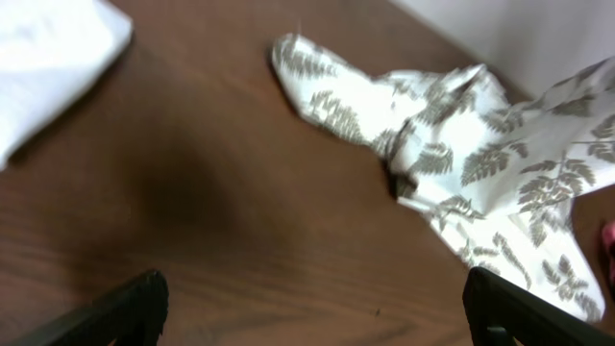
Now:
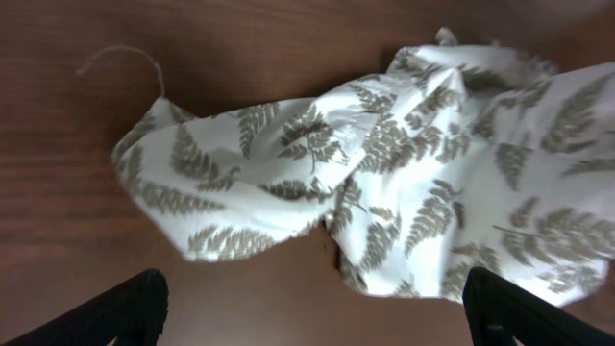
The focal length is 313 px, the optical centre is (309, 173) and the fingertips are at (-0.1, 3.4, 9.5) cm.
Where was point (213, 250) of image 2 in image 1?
[325, 110]
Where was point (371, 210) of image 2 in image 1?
[425, 144]
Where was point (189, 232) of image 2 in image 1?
[314, 91]
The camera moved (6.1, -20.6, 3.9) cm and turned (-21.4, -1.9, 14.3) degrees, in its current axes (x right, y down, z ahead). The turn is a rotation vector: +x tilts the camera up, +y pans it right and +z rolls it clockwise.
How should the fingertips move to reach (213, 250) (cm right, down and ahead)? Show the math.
Same point in image 1: (325, 110)
Lens distortion: small
Without the rotation = (325, 110) rotated by (21.4, 1.9, -14.3) degrees = (304, -31)
Disparity in y = -31 - 250 = -281 px
Pixels from centre = -31 - 173 = -204 px
Depth = (focal length * move down - pixels from centre * move ahead) / disparity = (313 * (-20.6) - (-204) * 3.9) / (-281) = (-6447.8 - (-795.6)) / (-281) = -5652.2 / (-281) = 20.1 cm
Right of the camera = (x - centre x) * depth / focal length = (213 - 309) * 20.1 / 313 = -6.2 cm
Down from the camera = (y - centre y) * depth / focal length = (250 - 173) * 20.1 / 313 = 4.9 cm
From the fingertips = (right, down, depth) - fingertips = (-6.2, 4.9, 20.1) - (-0.1, 3.4, 9.5) = (-6.1, 1.5, 10.6) cm
Is that point where the fingertips would close? no
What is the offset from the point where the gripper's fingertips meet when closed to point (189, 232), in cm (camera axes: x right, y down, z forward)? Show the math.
Same point in image 1: (314, 91)
Lens distortion: small
Without the rotation = (314, 91) rotated by (21.4, 1.9, -14.3) degrees = (285, -53)
Disparity in y = -53 - 232 = -285 px
Pixels from centre = -53 - 173 = -226 px
Depth = (focal length * move down - pixels from centre * move ahead) / disparity = (313 * (-20.6) - (-226) * 3.9) / (-285) = (-6447.8 - (-881.4)) / (-285) = -5566.4 / (-285) = 19.5 cm
Right of the camera = (x - centre x) * depth / focal length = (189 - 309) * 19.5 / 313 = -7.5 cm
Down from the camera = (y - centre y) * depth / focal length = (232 - 173) * 19.5 / 313 = 3.7 cm
From the fingertips = (right, down, depth) - fingertips = (-7.5, 3.7, 19.5) - (-0.1, 3.4, 9.5) = (-7.4, 0.3, 10.0) cm
Is that point where the fingertips would close? no
